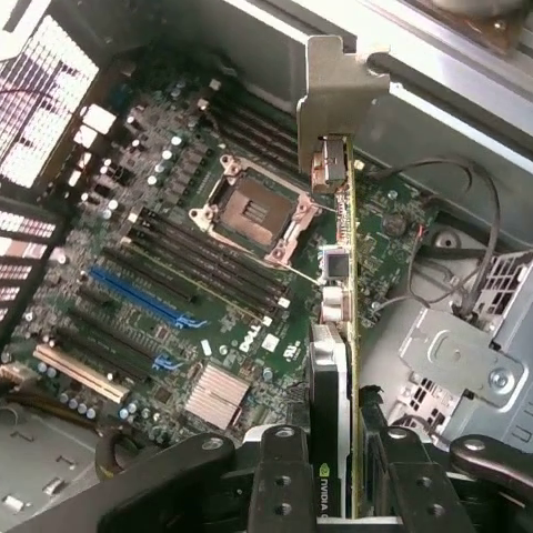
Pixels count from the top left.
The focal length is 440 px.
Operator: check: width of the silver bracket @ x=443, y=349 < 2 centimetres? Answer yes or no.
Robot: no
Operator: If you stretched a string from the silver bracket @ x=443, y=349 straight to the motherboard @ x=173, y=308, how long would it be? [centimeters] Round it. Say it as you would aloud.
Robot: twenty-three centimetres
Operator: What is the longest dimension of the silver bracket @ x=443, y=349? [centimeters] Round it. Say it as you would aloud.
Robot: nine centimetres
